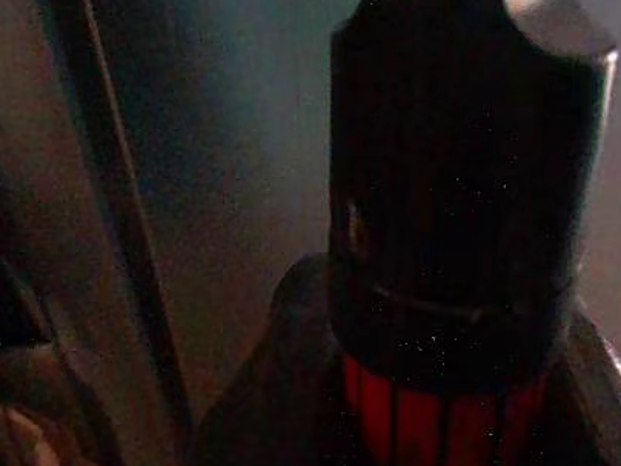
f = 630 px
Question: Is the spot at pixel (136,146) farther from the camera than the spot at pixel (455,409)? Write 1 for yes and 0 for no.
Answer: 1

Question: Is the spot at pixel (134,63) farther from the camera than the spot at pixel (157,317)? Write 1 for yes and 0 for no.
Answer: 0

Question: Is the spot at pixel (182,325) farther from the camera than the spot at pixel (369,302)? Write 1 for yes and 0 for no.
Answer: 1

